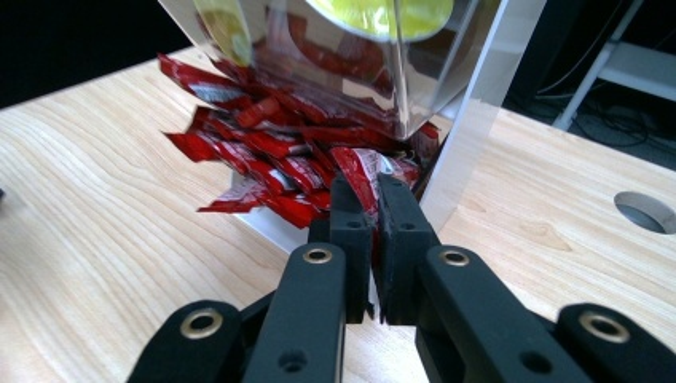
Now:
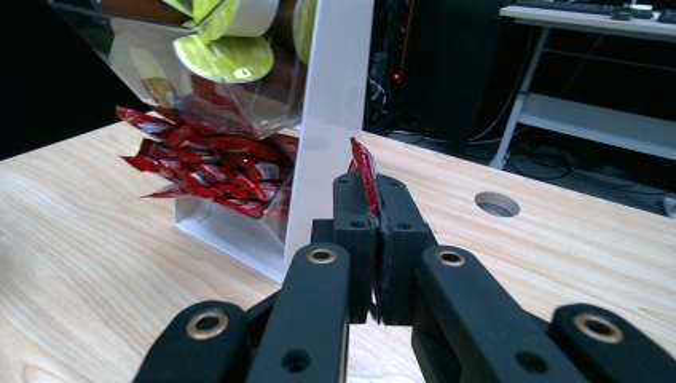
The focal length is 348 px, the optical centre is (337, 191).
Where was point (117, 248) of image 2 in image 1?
[160, 239]
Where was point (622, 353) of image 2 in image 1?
on the gripper
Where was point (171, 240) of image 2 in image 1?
[227, 234]
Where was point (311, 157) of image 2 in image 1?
[451, 156]
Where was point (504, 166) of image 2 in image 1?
[571, 129]
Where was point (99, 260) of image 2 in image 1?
[139, 257]
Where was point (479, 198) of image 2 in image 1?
[616, 199]
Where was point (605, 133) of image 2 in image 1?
out of view
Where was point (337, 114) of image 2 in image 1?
[493, 87]
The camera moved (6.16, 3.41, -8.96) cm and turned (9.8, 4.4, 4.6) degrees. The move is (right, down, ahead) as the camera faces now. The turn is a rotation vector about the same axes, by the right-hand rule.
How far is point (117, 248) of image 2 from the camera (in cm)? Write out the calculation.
In image 1: (160, 239)
Lens distortion: small
Corrected for the turn = (160, 239) rotated by (-9.8, -4.4, -4.6) degrees = (123, 322)
Parallax in y = 322 − 248 = 74 px
Pixels from centre = 322 − 191 = 131 px
Depth = (focal length × move down − pixels from centre × move ahead) / parallax = (348 × 3.41 − 131 × (-8.96)) / 74 = (1186.68 − (-1173.76)) / 74 = 2360.44 / 74 = 31.9 cm
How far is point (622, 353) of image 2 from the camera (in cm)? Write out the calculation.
In image 1: it moves with the camera, so can't triangulate
Depth ≈ 5.1 cm
